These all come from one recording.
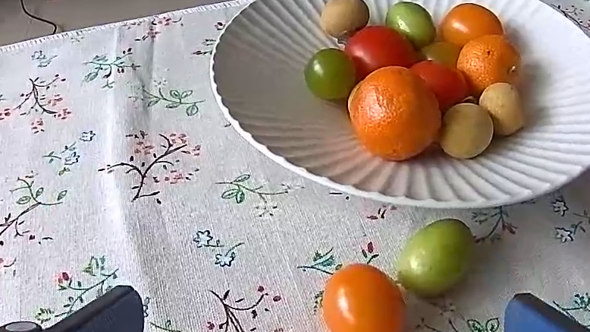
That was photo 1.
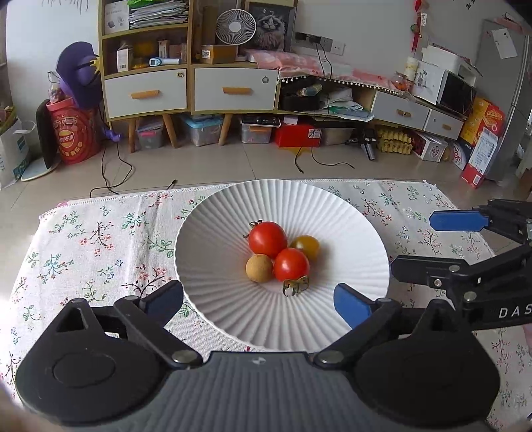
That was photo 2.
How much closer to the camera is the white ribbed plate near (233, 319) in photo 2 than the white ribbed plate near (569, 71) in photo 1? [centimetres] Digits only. 10.2
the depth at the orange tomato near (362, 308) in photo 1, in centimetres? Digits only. 19.4
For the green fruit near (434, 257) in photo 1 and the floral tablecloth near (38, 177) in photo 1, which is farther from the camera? floral tablecloth
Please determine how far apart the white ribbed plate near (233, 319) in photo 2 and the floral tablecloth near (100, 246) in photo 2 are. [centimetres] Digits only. 19.1
